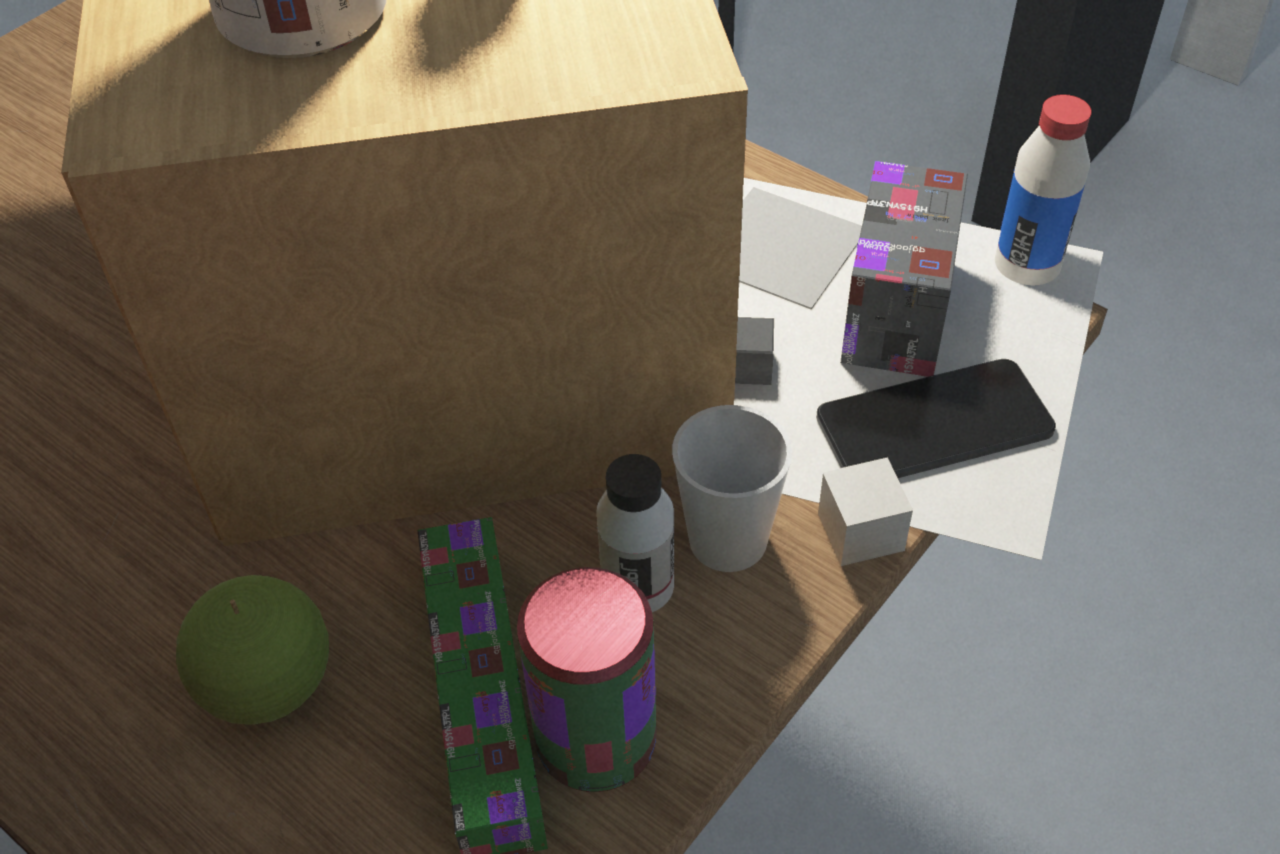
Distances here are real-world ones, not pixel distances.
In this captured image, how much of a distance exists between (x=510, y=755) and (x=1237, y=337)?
5.887ft

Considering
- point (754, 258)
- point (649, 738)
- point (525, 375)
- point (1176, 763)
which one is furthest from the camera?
point (1176, 763)

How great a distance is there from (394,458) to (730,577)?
211mm

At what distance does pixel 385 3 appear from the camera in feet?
2.353

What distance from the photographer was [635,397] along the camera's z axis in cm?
82.9

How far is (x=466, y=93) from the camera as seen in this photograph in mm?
678

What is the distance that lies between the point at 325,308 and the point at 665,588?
0.251 metres

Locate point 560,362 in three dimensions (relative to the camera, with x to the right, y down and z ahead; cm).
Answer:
(-4.5, -3.6, 79.5)

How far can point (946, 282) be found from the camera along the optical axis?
881 mm

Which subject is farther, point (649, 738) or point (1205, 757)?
point (1205, 757)

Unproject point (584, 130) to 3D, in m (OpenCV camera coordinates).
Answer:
(-0.026, -0.142, 0.676)

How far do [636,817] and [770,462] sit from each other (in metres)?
0.215

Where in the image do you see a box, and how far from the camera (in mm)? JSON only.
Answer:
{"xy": [903, 269], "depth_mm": 890}

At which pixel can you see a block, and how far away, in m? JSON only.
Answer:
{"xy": [864, 511], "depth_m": 0.820}

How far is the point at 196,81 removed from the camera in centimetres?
68.9

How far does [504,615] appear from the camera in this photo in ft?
2.559

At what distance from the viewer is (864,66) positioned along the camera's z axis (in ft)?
8.719

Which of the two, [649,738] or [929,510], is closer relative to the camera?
[649,738]

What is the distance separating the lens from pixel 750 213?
3.432 ft
